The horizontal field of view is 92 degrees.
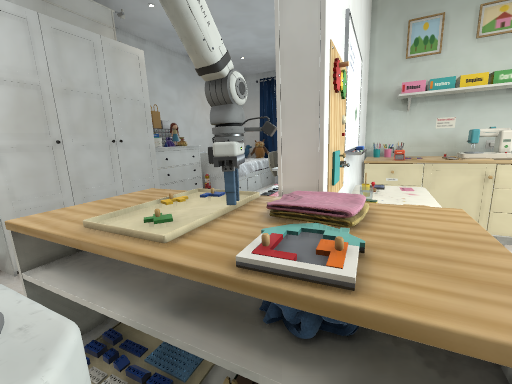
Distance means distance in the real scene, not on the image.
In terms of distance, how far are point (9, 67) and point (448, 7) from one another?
3801 millimetres

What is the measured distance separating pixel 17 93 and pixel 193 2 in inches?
91.92

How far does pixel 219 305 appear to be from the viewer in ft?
1.720

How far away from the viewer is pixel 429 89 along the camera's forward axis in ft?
7.830

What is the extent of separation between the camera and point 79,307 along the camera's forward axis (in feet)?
2.760

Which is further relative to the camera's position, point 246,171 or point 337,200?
point 246,171

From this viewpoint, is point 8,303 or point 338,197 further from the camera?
point 338,197

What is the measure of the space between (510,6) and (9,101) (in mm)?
4207

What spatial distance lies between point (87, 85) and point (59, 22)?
1.638 ft

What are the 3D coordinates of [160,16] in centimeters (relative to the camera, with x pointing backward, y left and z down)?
(-288.6, 112.0, -205.9)

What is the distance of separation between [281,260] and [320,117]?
521 mm

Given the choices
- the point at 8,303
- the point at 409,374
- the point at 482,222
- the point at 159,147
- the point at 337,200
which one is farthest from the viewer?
the point at 159,147

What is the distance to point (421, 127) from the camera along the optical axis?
8.609 ft

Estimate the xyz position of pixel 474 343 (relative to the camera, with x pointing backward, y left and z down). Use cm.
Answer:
(-22.9, -20.4, 14.1)

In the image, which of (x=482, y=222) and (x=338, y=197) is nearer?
(x=338, y=197)

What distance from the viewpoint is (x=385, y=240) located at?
1.456ft

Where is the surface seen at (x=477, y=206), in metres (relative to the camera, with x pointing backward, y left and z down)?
(-2.137, -1.924, 0.126)

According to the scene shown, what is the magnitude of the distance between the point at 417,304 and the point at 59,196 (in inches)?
105.54

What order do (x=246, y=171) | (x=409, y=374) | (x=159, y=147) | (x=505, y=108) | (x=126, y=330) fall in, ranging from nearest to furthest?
(x=409, y=374) → (x=126, y=330) → (x=505, y=108) → (x=159, y=147) → (x=246, y=171)

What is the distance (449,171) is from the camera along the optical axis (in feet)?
7.141

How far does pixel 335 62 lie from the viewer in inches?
30.70

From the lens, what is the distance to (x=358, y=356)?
0.389m

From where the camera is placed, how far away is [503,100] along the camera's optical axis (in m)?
2.304
